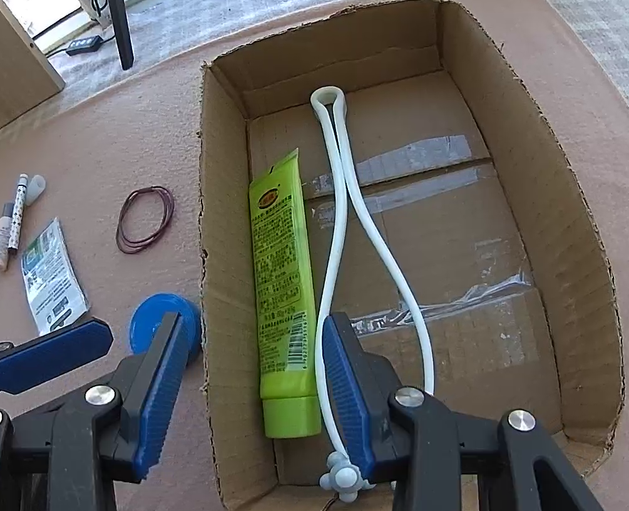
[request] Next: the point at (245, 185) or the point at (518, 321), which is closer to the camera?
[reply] the point at (518, 321)
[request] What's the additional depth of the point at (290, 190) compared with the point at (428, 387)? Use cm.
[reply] about 5.0 centimeters
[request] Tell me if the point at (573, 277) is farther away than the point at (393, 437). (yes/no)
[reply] yes
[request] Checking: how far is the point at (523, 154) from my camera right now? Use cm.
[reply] about 17.9 centimeters
